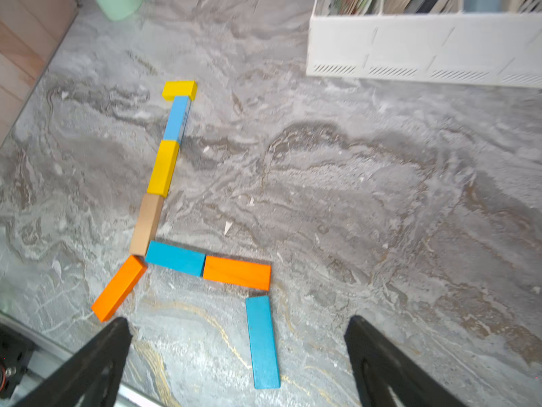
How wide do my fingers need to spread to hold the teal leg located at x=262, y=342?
1.2 inches.
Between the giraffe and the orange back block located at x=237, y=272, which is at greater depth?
The giraffe.
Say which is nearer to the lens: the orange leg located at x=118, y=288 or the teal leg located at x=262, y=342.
The teal leg.
